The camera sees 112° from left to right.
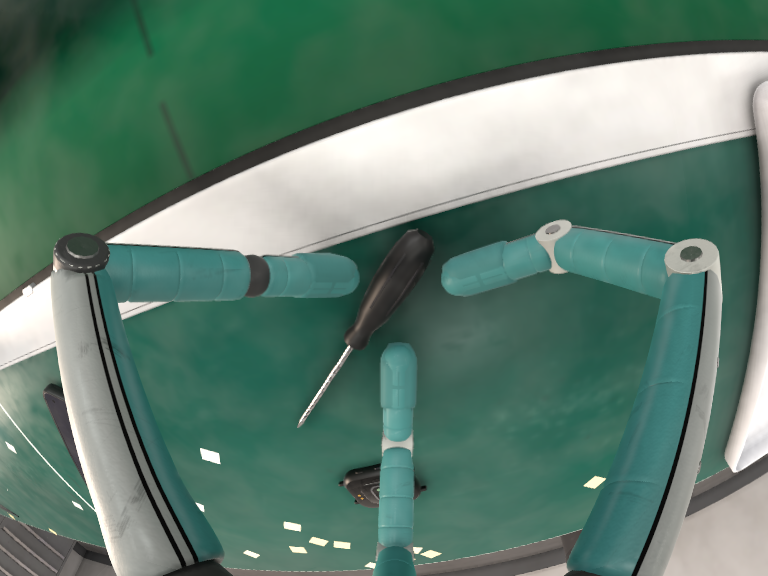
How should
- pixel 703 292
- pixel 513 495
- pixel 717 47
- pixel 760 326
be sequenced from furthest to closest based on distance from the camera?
1. pixel 513 495
2. pixel 760 326
3. pixel 717 47
4. pixel 703 292

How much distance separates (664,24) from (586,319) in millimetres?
144

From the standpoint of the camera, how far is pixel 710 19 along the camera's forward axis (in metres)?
0.10

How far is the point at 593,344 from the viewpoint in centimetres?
17.8

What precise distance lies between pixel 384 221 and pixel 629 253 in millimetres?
93

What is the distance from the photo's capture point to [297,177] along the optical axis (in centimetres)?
14.6

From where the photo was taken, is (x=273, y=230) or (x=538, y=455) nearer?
(x=273, y=230)

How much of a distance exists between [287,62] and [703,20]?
18.7 cm

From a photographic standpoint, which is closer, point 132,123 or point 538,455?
point 132,123

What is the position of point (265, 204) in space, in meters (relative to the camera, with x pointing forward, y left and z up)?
(0.152, 0.048, 0.034)

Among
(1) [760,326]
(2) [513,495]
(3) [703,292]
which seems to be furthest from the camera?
(2) [513,495]

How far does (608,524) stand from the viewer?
0.04 m

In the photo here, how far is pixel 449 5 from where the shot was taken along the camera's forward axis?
119 mm

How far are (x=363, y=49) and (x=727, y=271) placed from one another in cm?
21.2

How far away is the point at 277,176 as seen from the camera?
0.480ft

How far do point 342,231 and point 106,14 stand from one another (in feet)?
0.51

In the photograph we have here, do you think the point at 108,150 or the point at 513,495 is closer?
the point at 108,150

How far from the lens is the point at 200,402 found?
0.21 m

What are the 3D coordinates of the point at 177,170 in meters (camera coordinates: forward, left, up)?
(0.151, 0.091, 0.052)

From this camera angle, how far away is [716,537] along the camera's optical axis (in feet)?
4.12

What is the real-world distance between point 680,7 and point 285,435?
302 millimetres

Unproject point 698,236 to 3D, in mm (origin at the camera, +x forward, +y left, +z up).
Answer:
(148, -155, 25)

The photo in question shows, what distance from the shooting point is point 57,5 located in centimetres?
10.9
